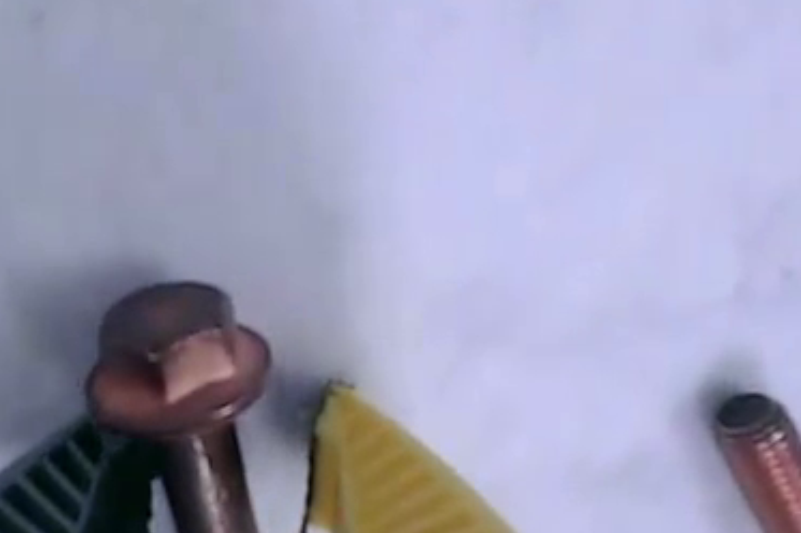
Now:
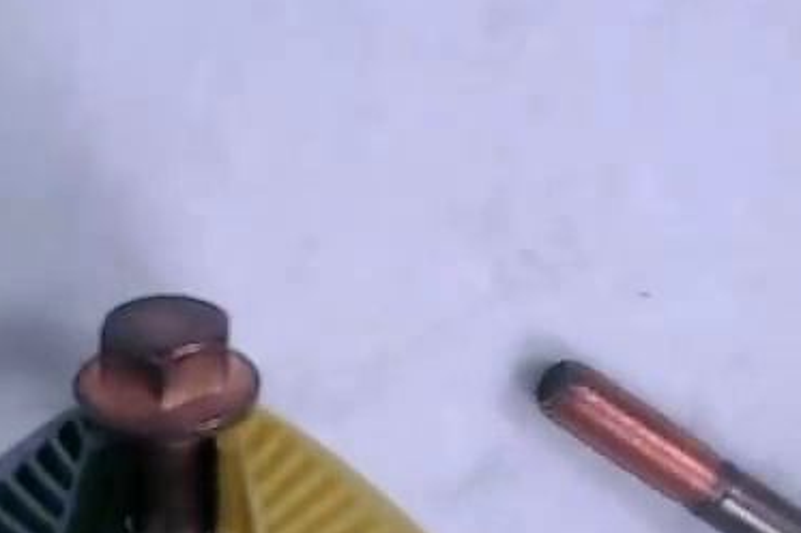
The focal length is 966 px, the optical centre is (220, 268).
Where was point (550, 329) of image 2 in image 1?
[760, 361]
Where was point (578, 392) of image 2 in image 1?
[771, 435]
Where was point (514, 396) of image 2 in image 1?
[690, 413]
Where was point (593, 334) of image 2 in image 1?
[795, 381]
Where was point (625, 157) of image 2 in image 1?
out of view
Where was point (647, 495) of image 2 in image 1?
out of view
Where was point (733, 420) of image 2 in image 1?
out of view
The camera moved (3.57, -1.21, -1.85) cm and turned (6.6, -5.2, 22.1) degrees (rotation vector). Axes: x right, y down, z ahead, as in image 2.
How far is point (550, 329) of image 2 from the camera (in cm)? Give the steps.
Same point in image 1: (760, 361)
Lens distortion: small
With the camera's turn undone = (760, 361) rotated by (-6.6, 5.2, -22.1) degrees = (900, 238)
Shift in x = 900 − 550 = 350 px
Pixels from centre = 900 − 220 = 680 px
Depth = (focal length × move right − pixels from centre × move ahead) ÷ shift = (966 × 3.57 − 680 × (-1.85)) ÷ 350 = (3448.62 − (-1258)) ÷ 350 = 4706.62 ÷ 350 = 13.4 cm
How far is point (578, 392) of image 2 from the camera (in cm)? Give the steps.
Same point in image 1: (771, 435)
Lens distortion: small
With the camera's turn undone = (771, 435) rotated by (-6.6, 5.2, -22.1) degrees = (948, 306)
Shift in x = 948 − 578 = 370 px
Pixels from centre = 948 − 220 = 728 px
Depth = (focal length × move right − pixels from centre × move ahead) ÷ shift = (966 × 3.57 − 728 × (-1.85)) ÷ 370 = (3448.62 − (-1346.8)) ÷ 370 = 4795.42 ÷ 370 = 13.0 cm
